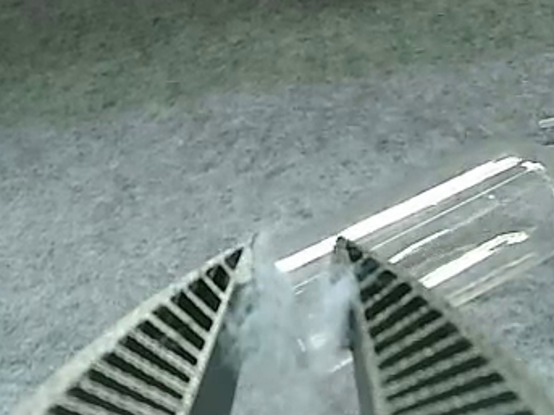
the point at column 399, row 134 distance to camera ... 29.7 centimeters
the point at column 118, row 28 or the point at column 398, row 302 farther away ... The point at column 118, row 28
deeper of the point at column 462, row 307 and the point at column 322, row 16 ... The point at column 322, row 16
